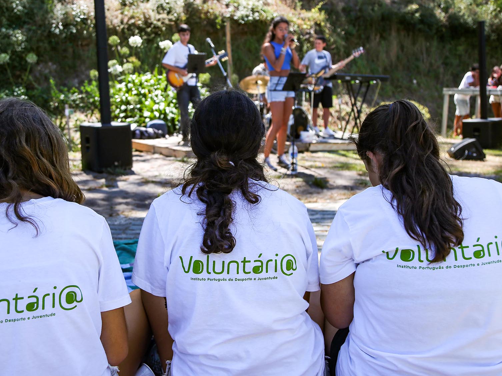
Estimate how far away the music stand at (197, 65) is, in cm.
806.2
